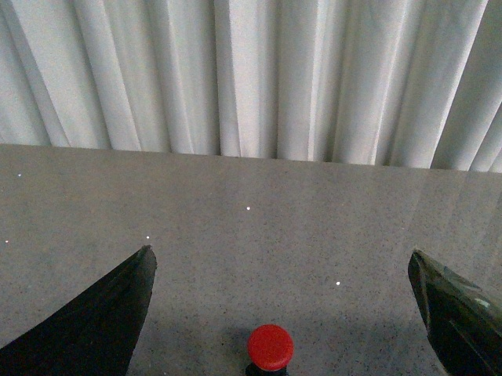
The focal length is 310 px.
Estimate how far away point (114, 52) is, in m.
0.63
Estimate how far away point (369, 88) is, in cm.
60.3
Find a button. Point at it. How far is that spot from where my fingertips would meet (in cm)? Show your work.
Where the fingertips would meet: at (278, 258), depth ≈ 10.2 cm
Button: at (271, 347), depth ≈ 25.1 cm
Forward = object depth − fingertip depth = 25.1 − 10.2 = 14.9 cm
Right of the fingertips ≈ 0.8 cm
Down from the fingertips ≈ 10.3 cm
Distance = √(forward² + right² + down²) = √(14.9² + 0.8² + 10.3²) = 18.1 cm
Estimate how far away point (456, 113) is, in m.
0.64
